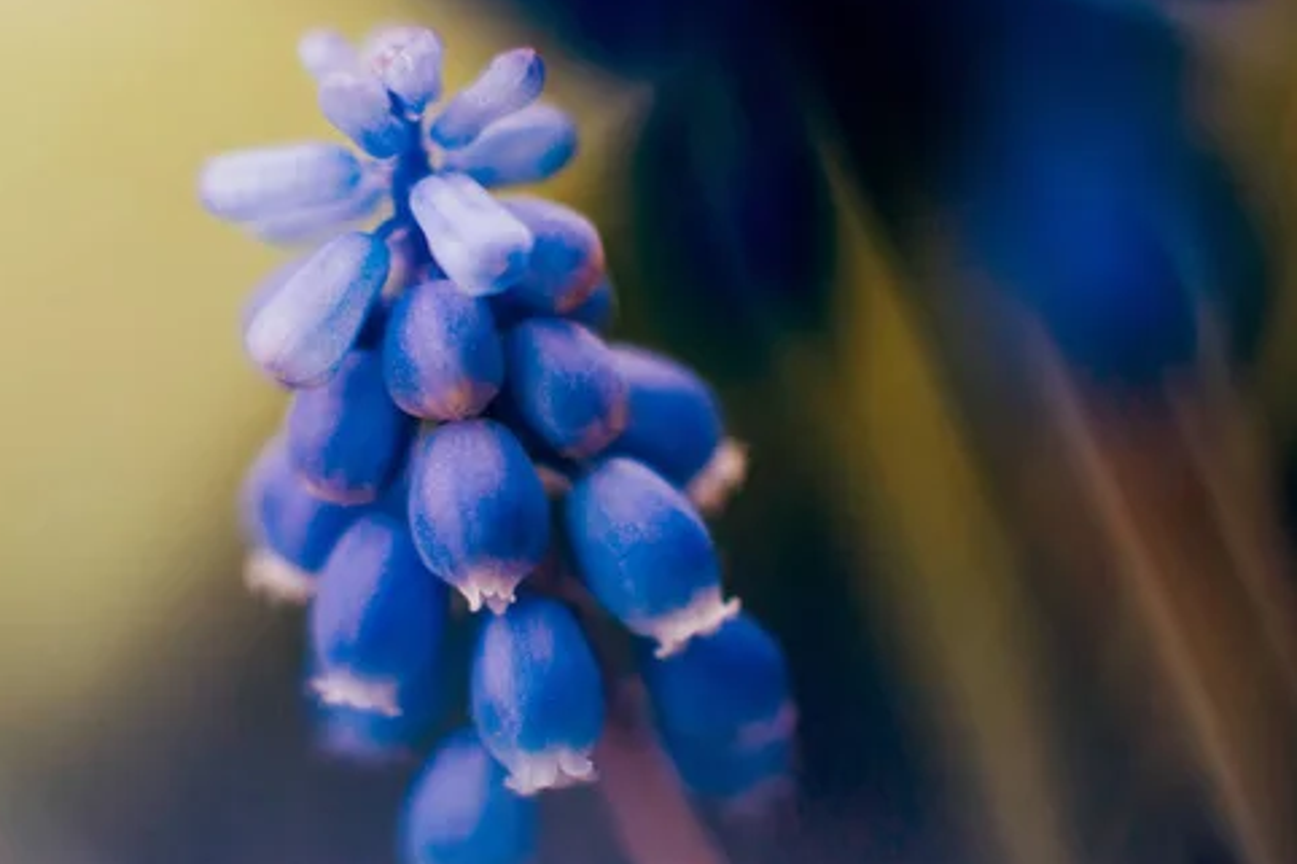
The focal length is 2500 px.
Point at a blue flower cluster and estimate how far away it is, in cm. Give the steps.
Location: (483, 464)
Endpoints: (337, 36), (579, 779)
Span in the image = √((579 − 337)² + (779 − 36)²) = 781 px
Real span ≈ 2.3 cm
Distance from the camera = focal length × real span / span in the image = 2500 × 2.3 / 781 = 7.4 cm
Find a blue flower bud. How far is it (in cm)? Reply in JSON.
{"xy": [375, 617], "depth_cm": 7.4}
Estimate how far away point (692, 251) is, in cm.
9.2
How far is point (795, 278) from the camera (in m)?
0.089
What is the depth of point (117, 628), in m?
0.096
